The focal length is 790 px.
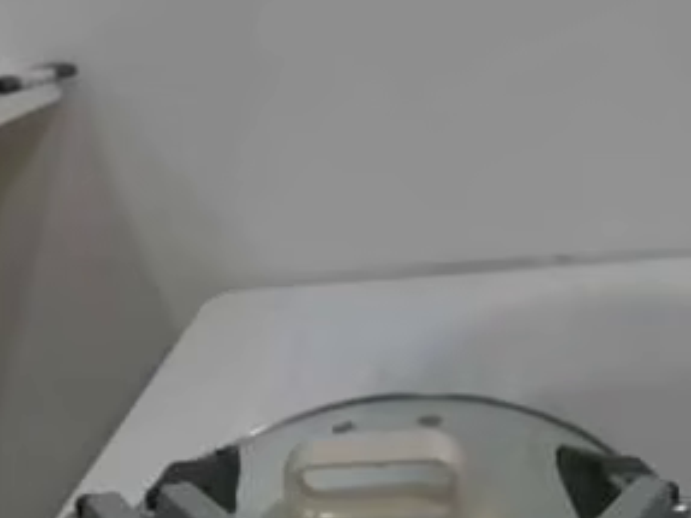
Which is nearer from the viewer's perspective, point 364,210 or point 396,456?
point 396,456

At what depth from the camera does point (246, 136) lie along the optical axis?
0.683 m

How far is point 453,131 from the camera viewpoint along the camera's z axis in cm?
65.5

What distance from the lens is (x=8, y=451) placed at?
84.7cm

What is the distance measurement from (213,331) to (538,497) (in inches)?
13.16

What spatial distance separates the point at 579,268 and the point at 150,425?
0.370 m

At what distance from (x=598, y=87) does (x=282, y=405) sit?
350 millimetres

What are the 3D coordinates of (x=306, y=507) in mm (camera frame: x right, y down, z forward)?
(-18, 116, 368)

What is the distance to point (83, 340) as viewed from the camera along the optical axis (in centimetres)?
78.2

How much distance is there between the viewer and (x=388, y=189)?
2.237 ft

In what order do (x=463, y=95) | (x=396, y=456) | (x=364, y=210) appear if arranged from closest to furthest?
1. (x=396, y=456)
2. (x=463, y=95)
3. (x=364, y=210)

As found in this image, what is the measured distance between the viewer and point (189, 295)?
0.748 metres

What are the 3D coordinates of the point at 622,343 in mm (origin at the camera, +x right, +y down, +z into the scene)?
(192, 58, 544)

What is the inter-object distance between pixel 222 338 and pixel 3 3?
337 mm

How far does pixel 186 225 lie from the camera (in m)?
0.722

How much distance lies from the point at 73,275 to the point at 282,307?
0.727 feet

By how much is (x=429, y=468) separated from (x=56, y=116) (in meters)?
0.505

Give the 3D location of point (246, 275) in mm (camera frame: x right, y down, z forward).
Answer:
(-91, 16, 732)

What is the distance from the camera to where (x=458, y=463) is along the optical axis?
35.2cm

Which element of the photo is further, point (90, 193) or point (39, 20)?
point (90, 193)

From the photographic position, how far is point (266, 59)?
65.6 centimetres

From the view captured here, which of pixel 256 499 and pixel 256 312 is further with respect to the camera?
pixel 256 312

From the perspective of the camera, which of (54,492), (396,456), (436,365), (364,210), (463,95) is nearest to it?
(396,456)
